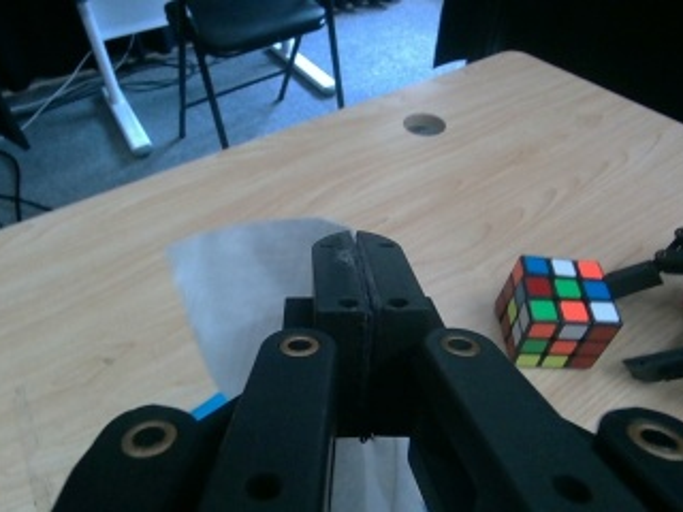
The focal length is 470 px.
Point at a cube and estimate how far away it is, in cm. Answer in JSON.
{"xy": [556, 310], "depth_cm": 29.6}
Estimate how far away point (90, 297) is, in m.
0.387
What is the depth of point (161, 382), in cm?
33.3
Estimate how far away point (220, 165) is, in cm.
50.8
